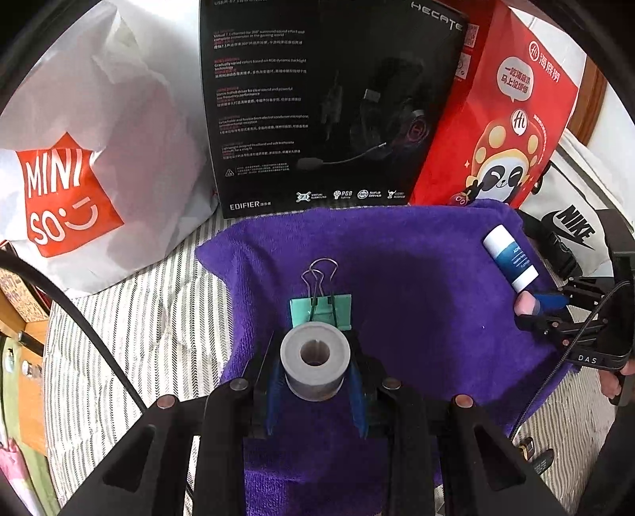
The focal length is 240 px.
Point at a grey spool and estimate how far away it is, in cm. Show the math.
Position in the image: (314, 351)
Edge pixels: (281, 361), (349, 361)
Apparent span = 349 - 281 = 68 px
Actual span: about 2.7 cm
Distance = focal length * actual span / apparent span = 240 * 2.7 / 68 = 9.5 cm
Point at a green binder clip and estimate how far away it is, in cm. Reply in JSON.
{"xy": [331, 309], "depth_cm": 16.3}
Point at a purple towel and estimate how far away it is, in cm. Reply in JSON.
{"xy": [433, 303], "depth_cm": 19.0}
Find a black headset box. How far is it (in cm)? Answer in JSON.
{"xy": [325, 97], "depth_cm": 14.8}
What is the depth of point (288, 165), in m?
0.20
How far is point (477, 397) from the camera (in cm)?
14.5
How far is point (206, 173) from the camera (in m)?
0.20
